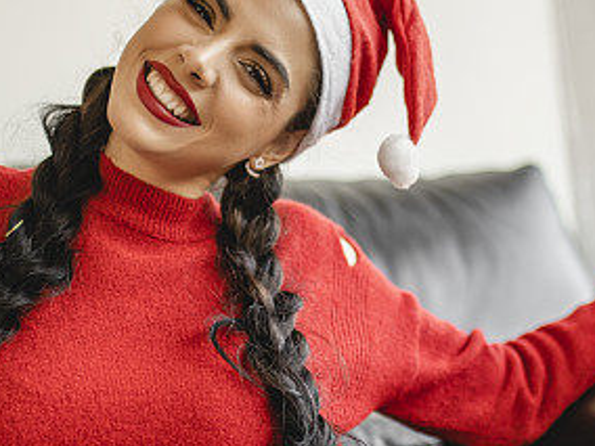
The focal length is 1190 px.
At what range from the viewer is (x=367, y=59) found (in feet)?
4.07

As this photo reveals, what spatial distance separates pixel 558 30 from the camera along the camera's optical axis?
2.50m

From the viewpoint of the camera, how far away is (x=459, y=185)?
6.50 ft

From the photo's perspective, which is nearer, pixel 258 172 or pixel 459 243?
pixel 258 172

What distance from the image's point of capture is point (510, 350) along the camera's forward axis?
1.37 m

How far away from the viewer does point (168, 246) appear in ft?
3.92

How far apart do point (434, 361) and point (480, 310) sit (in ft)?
1.65

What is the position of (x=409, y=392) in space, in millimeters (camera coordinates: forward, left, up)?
(1311, -125, -189)

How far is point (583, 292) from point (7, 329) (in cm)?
113

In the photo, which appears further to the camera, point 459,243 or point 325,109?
point 459,243

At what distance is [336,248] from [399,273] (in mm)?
480

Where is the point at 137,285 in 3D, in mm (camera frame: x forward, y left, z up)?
(1138, 153, -61)

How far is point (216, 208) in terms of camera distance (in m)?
1.26

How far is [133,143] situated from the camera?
1133 mm

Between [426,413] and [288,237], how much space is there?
0.25 m

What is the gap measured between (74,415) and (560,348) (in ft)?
1.96

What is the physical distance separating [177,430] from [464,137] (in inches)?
57.6

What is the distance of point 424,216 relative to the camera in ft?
6.17

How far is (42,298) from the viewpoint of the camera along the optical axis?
1108 mm

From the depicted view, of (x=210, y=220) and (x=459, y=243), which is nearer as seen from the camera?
(x=210, y=220)

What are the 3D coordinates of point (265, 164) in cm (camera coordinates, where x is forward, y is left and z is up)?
(125, 3, 6)
